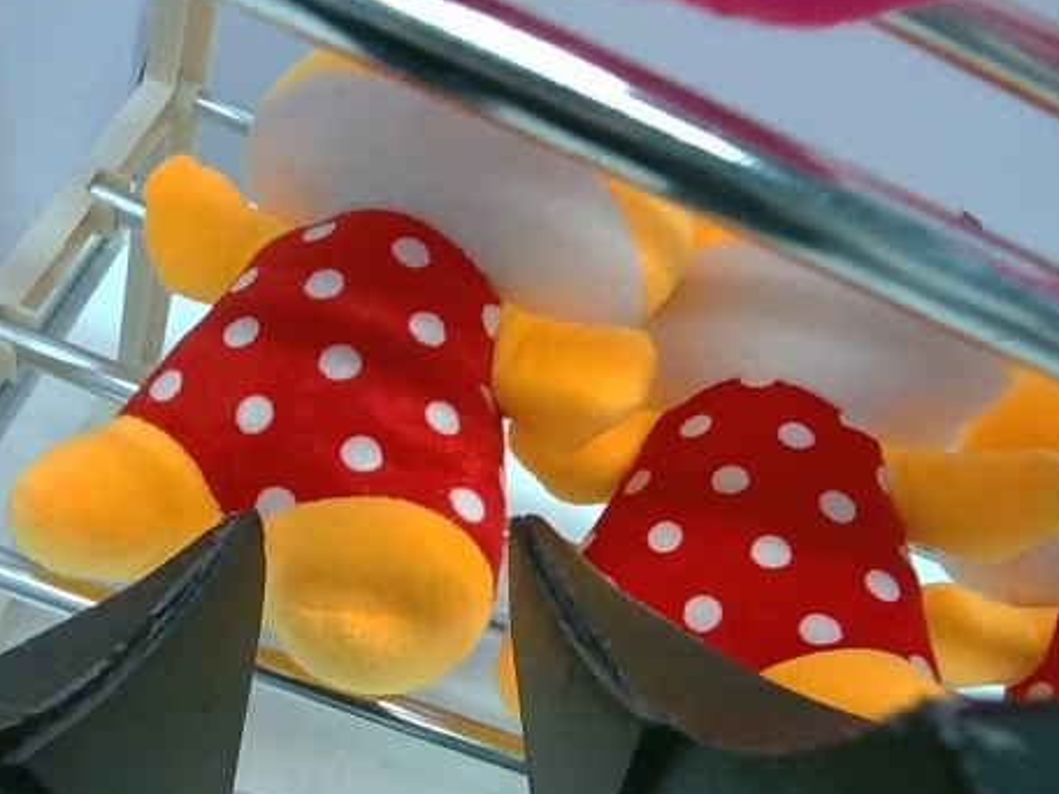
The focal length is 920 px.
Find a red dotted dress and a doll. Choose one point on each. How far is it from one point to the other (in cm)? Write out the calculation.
Red dotted dress: pixel (753, 525), depth ≈ 20.1 cm
Doll: pixel (783, 467), depth ≈ 20.8 cm
Offset across the image ≈ 1.6 cm
Depth offset = 20.8 − 20.1 = 0.7 cm
Total distance = √(offset across the image² + depth offset²) = √(1.6² + 0.7²) = 1.7 cm
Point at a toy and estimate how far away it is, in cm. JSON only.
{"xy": [433, 277], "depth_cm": 19.5}
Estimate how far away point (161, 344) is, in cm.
41.6
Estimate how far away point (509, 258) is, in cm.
20.4
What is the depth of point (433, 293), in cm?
19.3
